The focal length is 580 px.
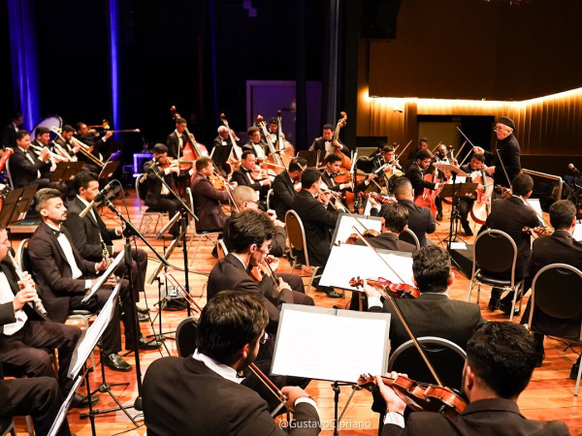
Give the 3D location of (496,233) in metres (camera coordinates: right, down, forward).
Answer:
(1.63, 0.13, 4.53)

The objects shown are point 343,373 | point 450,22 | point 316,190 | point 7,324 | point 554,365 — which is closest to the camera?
point 343,373

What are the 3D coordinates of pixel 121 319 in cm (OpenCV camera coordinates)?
(-129, 78, 453)

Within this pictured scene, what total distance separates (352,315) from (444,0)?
43.5 ft

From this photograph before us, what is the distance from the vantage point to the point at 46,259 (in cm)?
392

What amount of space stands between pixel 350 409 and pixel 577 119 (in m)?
13.4

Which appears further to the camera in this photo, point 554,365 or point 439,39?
point 439,39

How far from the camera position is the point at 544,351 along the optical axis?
4503 mm

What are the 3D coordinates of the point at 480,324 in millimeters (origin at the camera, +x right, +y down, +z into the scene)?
(881, 494, 2645)

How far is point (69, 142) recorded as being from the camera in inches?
377

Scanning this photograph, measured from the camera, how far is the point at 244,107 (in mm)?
14470

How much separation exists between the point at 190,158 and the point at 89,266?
4873 millimetres

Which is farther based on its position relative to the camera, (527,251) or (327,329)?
(527,251)

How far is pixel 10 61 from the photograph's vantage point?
11810mm

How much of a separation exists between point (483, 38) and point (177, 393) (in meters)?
14.4

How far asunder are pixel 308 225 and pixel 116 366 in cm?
214

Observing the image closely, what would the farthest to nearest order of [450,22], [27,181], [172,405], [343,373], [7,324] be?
[450,22] > [27,181] > [7,324] > [343,373] > [172,405]

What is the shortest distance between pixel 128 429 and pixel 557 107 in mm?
14411

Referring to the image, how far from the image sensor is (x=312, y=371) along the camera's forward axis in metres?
2.38

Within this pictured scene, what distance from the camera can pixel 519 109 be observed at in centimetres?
1534

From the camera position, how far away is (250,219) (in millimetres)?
3181

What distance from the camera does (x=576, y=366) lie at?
4.03 m
